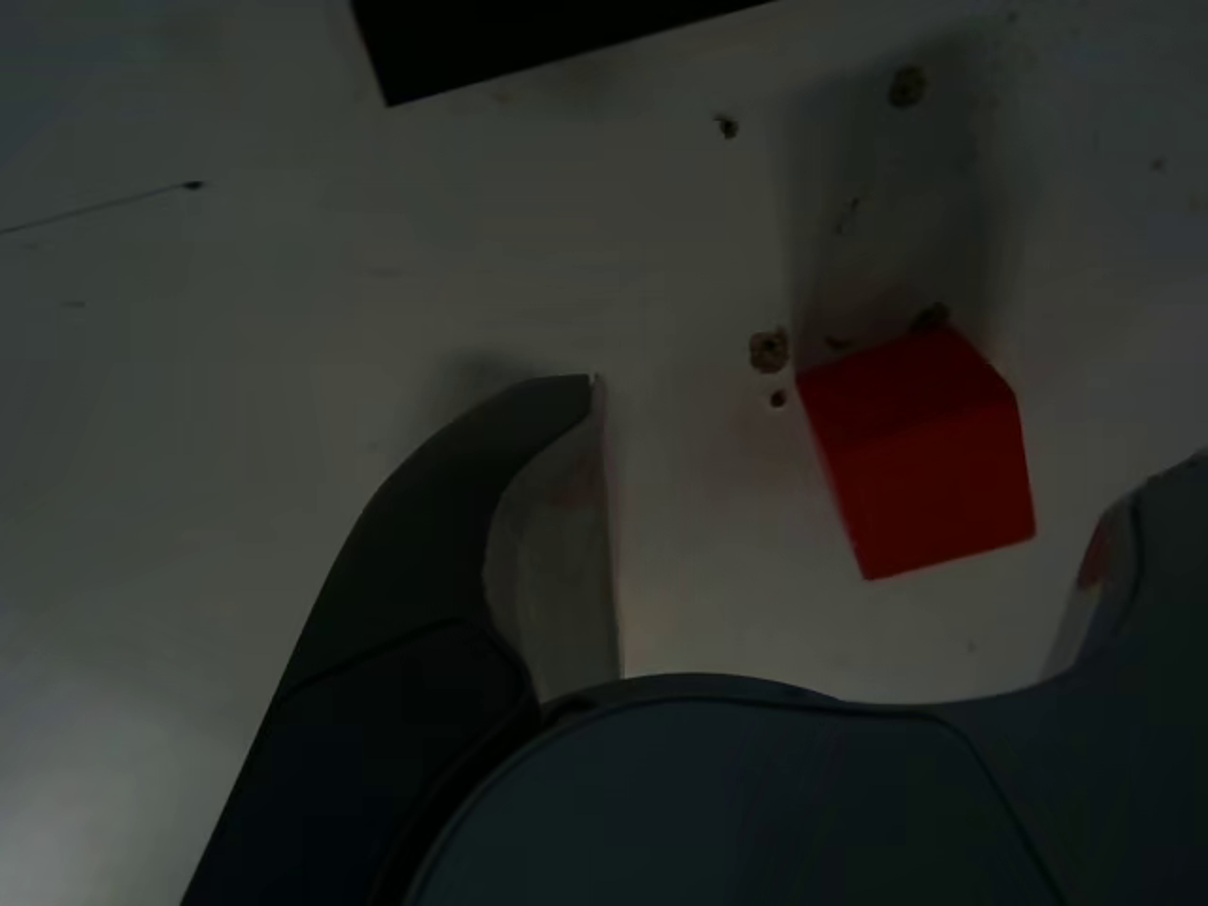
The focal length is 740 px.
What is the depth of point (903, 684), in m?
0.247
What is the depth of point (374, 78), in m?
0.159
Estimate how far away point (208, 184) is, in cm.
17.3
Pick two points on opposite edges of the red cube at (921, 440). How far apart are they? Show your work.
True size ≈ 5.6 cm
Endpoints: (889, 339), (960, 558)
Size in the image = √((960 - 889)² + (558 - 339)²) = 230 px
